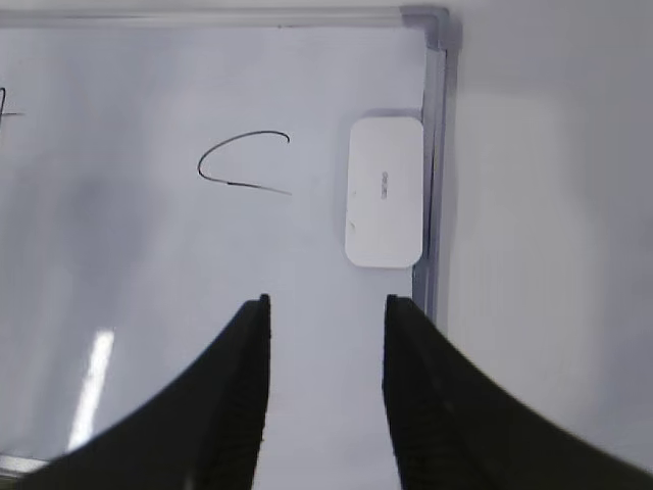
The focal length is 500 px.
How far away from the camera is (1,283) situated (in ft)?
1.52

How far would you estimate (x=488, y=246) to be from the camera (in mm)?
423

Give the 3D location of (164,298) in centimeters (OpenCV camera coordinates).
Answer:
(-14.3, 6.3, 43.7)

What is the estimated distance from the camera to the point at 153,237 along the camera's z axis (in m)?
0.45

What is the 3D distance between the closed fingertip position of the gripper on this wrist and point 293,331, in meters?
0.30

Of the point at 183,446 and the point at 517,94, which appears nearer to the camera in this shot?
the point at 183,446

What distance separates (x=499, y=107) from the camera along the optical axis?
452 mm

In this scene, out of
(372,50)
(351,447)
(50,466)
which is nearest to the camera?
(50,466)

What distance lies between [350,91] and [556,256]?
0.753 feet

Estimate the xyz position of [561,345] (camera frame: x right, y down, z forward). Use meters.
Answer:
(0.183, 0.093, 0.396)

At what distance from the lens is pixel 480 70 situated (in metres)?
0.46

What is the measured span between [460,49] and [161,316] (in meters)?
0.36

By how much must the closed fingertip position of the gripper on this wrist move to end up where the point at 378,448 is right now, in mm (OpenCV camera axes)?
(39, 144, 262)

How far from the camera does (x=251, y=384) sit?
0.315ft

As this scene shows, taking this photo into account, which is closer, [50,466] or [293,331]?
[50,466]

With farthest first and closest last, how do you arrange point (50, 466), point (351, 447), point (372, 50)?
point (372, 50) → point (351, 447) → point (50, 466)

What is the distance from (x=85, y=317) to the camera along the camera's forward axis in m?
0.44

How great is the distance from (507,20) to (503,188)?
16.4 centimetres

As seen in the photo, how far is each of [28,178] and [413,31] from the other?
39.4cm

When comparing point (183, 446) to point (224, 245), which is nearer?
point (183, 446)

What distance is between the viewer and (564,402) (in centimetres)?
38.6

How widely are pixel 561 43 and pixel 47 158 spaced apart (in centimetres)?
49.6

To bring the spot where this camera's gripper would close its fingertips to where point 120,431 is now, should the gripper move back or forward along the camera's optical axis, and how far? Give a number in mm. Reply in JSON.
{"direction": "back", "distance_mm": 52}

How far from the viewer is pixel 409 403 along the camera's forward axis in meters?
0.09

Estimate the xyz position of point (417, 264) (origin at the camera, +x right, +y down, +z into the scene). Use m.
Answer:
(0.074, 0.032, 0.415)

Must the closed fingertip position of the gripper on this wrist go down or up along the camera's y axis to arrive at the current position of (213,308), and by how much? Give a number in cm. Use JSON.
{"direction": "down", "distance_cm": 4.5}

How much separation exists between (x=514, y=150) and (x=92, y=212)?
1.269 ft
